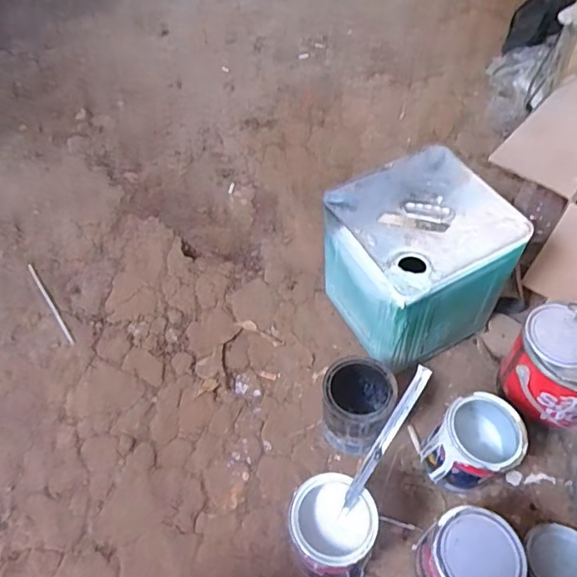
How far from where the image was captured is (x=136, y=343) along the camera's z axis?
37.47 inches

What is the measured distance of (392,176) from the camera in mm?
798

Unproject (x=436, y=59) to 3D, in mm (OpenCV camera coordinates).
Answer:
(439, -679, 1448)

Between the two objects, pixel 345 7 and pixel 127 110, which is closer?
pixel 127 110

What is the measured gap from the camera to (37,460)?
83.5 centimetres

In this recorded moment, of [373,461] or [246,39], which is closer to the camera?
[373,461]

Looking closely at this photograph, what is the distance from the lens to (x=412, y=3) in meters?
1.645

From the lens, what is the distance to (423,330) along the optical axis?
2.521ft

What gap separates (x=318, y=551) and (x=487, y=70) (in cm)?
133.3

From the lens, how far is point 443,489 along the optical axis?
744mm

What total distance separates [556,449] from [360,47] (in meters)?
1.263

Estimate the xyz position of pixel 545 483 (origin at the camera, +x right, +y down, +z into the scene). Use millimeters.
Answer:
(395, 299, 751)

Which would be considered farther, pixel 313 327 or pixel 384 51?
pixel 384 51

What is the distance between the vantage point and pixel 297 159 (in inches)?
48.60

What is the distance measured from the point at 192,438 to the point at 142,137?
2.880ft

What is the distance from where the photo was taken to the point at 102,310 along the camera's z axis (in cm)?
101.6

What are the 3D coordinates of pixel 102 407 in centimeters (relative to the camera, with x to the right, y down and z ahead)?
(-33.6, 21.4, 88.0)

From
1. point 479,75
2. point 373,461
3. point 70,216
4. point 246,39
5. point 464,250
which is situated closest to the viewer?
point 373,461

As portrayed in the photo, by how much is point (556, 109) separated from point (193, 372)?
0.876 metres

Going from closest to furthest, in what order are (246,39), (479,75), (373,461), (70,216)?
(373,461) < (70,216) < (479,75) < (246,39)

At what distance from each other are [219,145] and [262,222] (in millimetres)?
309

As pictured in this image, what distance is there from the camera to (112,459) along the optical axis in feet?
2.688

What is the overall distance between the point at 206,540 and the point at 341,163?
87.8 cm
